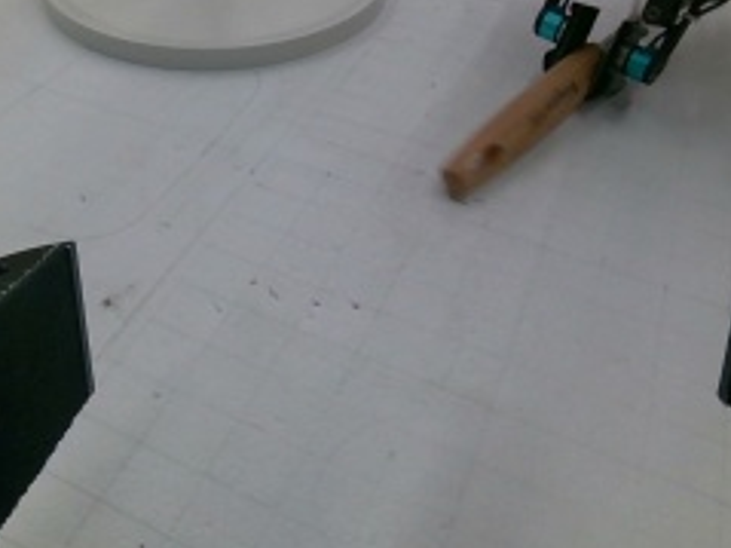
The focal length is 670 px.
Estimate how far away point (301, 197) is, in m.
0.28
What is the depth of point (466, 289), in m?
0.25
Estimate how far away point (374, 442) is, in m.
0.21
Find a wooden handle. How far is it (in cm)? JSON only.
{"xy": [536, 111], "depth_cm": 30.2}
